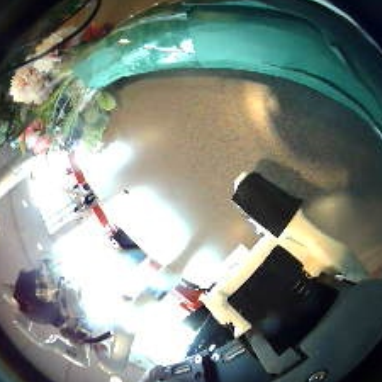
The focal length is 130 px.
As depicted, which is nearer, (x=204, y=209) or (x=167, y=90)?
(x=167, y=90)

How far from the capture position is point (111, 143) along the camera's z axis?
168mm

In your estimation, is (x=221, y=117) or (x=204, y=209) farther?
(x=204, y=209)

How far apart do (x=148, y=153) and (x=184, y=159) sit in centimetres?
4.7

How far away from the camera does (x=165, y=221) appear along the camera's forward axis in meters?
0.18

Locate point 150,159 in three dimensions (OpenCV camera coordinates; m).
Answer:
(-0.043, -0.034, 0.129)

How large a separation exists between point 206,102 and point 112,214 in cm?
49.4

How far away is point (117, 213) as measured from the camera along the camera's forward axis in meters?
0.35

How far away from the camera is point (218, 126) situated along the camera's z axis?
7.3 cm

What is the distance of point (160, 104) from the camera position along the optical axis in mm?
88

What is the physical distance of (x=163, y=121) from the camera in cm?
9.5

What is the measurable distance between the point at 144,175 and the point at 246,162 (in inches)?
4.69

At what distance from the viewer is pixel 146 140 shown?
0.387 ft

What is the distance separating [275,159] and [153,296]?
0.51 metres

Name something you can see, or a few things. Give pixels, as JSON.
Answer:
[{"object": "bouquet", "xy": [94, 114]}]

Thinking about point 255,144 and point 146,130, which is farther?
point 146,130

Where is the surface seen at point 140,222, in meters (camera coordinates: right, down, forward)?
(-0.109, 0.069, 0.260)

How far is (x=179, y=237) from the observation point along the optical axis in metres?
0.18
